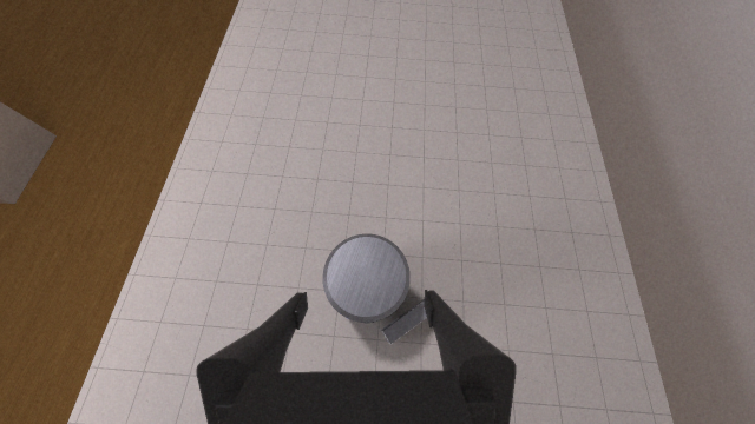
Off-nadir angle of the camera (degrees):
22
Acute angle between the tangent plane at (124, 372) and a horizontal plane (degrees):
0
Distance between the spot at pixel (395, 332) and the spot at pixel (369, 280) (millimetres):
85
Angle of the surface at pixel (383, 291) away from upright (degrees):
90
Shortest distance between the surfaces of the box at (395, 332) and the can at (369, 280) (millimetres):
9
